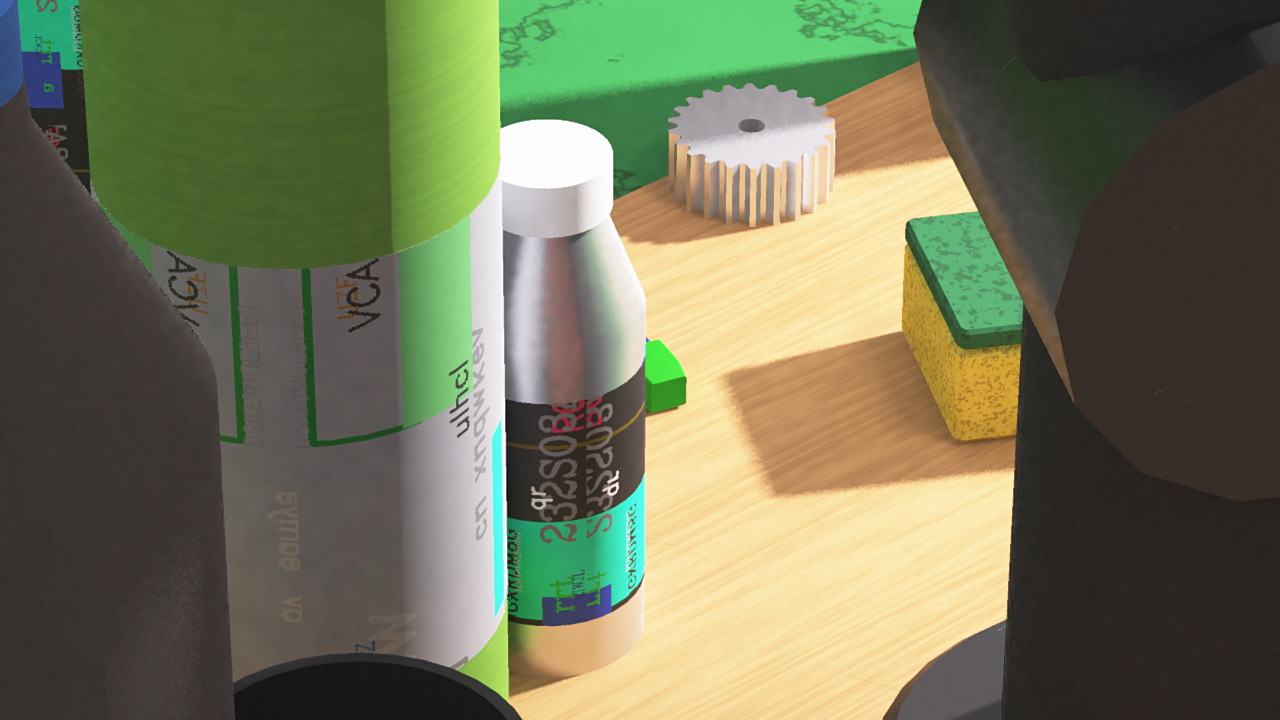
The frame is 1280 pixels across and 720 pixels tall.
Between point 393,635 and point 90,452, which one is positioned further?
point 393,635

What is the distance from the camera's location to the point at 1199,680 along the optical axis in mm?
1024

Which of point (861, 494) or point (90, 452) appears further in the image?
point (861, 494)

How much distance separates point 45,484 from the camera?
2.666 ft

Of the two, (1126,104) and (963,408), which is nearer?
(1126,104)

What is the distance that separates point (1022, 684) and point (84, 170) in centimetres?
35.0

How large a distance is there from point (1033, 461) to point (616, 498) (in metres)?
0.149

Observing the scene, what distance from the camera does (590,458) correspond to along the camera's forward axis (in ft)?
3.723

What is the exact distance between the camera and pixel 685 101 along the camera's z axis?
1.356 metres

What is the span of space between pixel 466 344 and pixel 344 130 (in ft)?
0.230

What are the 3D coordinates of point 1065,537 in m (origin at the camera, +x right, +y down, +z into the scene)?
(0.088, 0.037, 1.022)

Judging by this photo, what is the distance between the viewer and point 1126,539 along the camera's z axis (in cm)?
101.0

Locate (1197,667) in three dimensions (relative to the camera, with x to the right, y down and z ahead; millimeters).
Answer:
(115, 63, 1023)

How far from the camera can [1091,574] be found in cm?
102.1

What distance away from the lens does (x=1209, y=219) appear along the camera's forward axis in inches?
37.02

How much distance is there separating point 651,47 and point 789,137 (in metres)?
0.093

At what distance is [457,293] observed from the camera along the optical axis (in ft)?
3.446
